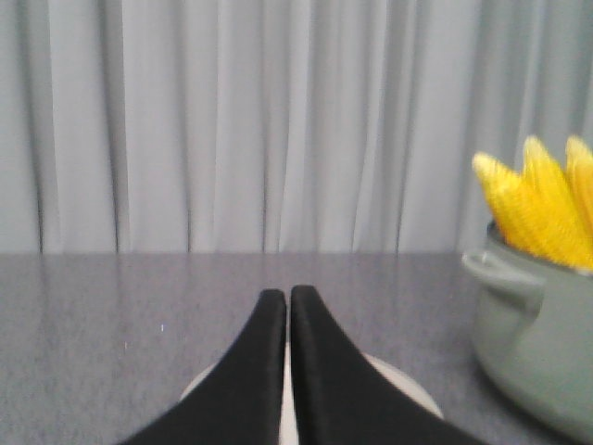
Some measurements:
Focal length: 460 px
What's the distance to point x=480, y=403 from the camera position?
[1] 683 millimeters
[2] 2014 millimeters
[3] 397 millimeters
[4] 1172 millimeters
[3] 397 millimeters
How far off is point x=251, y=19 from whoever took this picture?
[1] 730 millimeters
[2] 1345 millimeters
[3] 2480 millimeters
[1] 730 millimeters
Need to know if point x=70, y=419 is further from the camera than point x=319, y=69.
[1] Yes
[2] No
[2] No
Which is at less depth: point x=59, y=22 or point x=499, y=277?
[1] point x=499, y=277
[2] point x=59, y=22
[1] point x=499, y=277
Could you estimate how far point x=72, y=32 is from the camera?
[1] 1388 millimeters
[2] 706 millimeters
[2] 706 millimeters
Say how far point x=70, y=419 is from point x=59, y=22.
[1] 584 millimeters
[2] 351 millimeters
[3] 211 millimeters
[1] 584 millimeters
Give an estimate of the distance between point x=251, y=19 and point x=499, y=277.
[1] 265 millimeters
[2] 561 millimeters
[2] 561 millimeters
